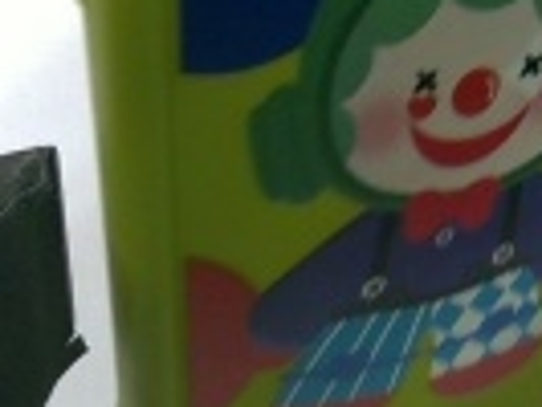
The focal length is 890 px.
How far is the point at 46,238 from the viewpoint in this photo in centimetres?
9.5

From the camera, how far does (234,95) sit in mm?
91

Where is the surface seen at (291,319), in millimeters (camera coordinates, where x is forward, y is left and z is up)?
(114, -3, -15)

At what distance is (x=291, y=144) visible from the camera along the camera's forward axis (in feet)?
0.32

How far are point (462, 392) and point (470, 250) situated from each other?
0.03 m

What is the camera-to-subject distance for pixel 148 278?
0.10m

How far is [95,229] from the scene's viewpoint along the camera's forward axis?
0.762 ft

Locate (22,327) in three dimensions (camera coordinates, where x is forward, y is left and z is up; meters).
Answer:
(0.089, 0.024, -0.012)

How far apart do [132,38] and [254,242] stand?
1.21 inches

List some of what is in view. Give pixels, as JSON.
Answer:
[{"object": "case", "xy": [438, 87]}]

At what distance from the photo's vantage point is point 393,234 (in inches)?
4.41

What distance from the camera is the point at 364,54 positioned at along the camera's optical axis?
9.4 centimetres

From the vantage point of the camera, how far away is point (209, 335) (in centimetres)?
11.0

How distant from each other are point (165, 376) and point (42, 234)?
26 mm
